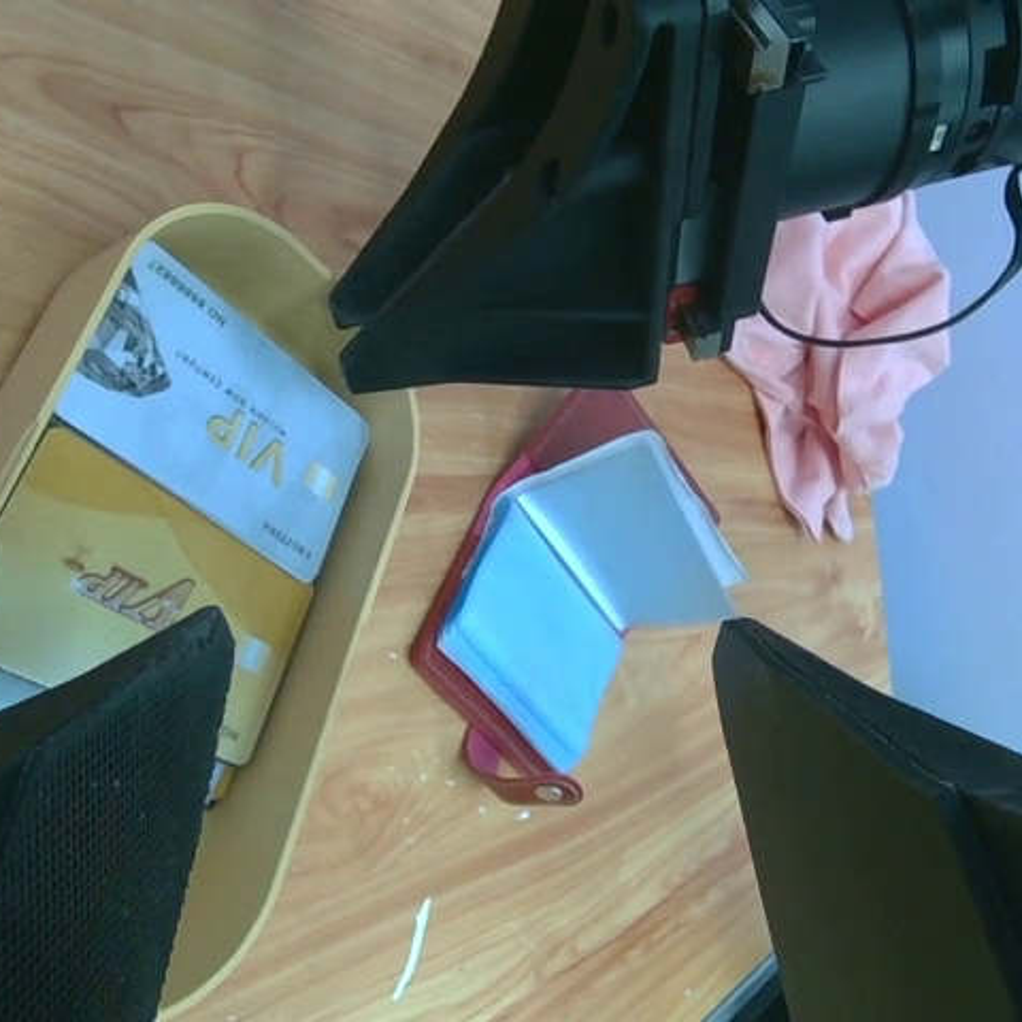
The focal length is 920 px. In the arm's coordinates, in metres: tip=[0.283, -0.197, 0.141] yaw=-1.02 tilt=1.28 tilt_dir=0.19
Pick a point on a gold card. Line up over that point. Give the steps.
Gold card: pixel (101, 563)
Going straight down, the gripper lands at: (82, 666)
Gap right in the picture ≈ -0.010 m (as if seen from straight overhead; perspective puts the point's pixel right of the landing spot)
Gap up in the picture ≈ 0.022 m
Picture right, in the arm's axes = (cos(yaw), sin(yaw)) = (cos(-1.02), sin(-1.02)) = (0.523, -0.852)
Picture up, in the arm's axes = (-sin(yaw), cos(yaw)) = (0.852, 0.523)
Move = gap right × picture right + gap up × picture up = -0.010 × (0.523, -0.852) + 0.022 × (0.852, 0.523) = (0.014, 0.020) m
New position = tip + move = (0.283, -0.197) + (0.014, 0.020) = (0.297, -0.177) m
Length of the move = √(0.014² + 0.020²) = 0.024 m
Already lined up (within 0.02 m)? 0.024 ≥ 0.02, so no
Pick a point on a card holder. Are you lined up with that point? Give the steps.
Card holder: pixel (597, 416)
Going straight down, the gripper lands at: (82, 666)
Gap right in the picture ≈ 0.197 m
Gap up in the picture ≈ 0.118 m
Picture right, in the arm's axes = (cos(yaw), sin(yaw)) = (cos(-1.02), sin(-1.02)) = (0.523, -0.852)
Picture up, in the arm's axes = (-sin(yaw), cos(yaw)) = (0.852, 0.523)
Move = gap right × picture right + gap up × picture up = 0.197 × (0.523, -0.852) + 0.118 × (0.852, 0.523) = (0.204, -0.106) m
New position = tip + move = (0.283, -0.197) + (0.204, -0.106) = (0.487, -0.303) m
Length of the move = √(0.204² + (-0.106)²) = 0.230 m
Lined up (within 0.02 m)? 0.230 ≥ 0.02, so no
